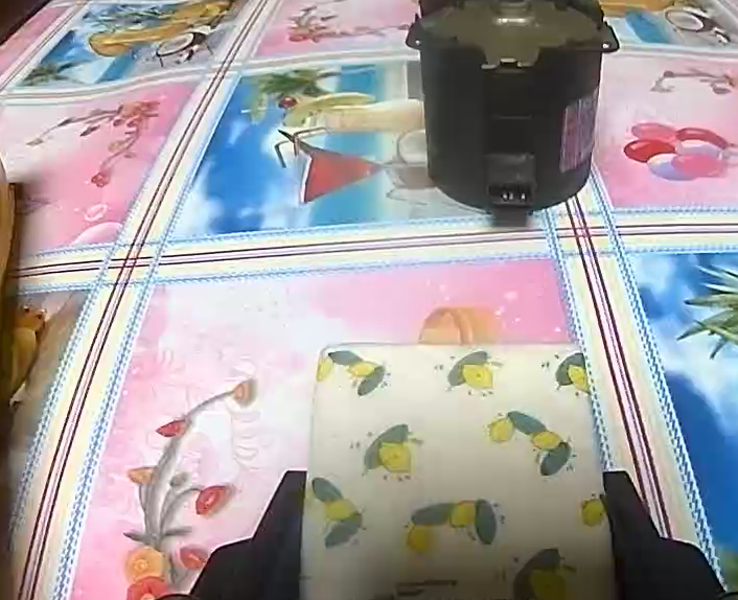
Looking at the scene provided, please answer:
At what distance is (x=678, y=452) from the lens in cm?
13.9

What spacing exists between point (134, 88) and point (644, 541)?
0.322 meters

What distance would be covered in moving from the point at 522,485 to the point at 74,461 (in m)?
0.122

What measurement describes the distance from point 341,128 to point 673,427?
0.176m

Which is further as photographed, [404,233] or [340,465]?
[404,233]

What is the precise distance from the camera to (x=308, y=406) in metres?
0.164

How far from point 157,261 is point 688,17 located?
32.4cm

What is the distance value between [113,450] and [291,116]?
0.541 ft

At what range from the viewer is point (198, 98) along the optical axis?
29.5cm

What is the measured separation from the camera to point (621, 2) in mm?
343

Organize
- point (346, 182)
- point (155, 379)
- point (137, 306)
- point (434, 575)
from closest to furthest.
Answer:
point (434, 575), point (155, 379), point (137, 306), point (346, 182)

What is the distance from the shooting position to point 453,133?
7.75 inches

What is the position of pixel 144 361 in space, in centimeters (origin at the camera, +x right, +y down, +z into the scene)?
(-6.7, 1.8, 18.2)

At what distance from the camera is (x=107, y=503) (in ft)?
0.490

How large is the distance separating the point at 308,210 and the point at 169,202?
58 mm

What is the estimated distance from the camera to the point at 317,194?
0.744 feet

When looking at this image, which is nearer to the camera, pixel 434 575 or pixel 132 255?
pixel 434 575

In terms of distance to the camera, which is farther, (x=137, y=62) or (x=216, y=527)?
(x=137, y=62)

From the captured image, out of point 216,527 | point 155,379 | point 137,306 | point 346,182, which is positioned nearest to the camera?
point 216,527

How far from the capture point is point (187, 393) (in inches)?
6.76

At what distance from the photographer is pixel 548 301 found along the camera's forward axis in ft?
0.587

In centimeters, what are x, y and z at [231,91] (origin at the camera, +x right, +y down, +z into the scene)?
(-6.9, -10.1, 29.7)

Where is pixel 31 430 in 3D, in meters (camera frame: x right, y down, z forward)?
(-0.100, 0.037, 0.168)
